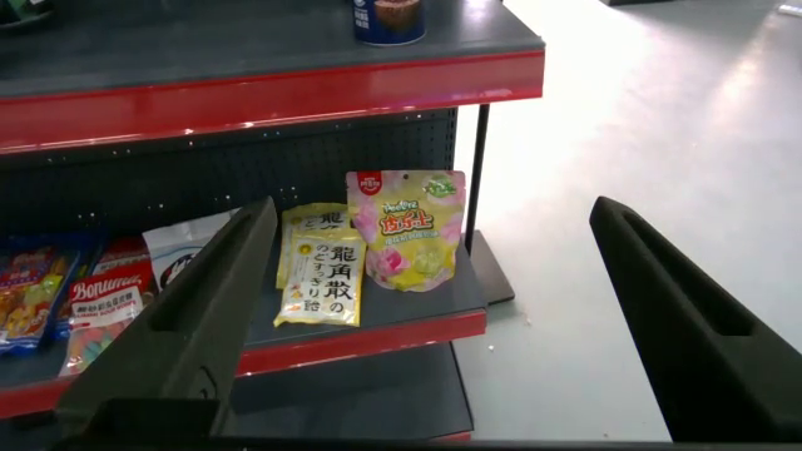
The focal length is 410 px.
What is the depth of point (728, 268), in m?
1.36
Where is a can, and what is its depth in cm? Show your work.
Pixel: (405, 25)
Endpoints: (355, 23), (424, 23)
Apparent size = 424 − 355 = 69 px
True size ≈ 5.9 cm
Depth = focal length × true size / apparent size = 410 × 5.9 / 69 = 35.1 cm
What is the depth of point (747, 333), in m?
0.08
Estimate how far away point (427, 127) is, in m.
0.75
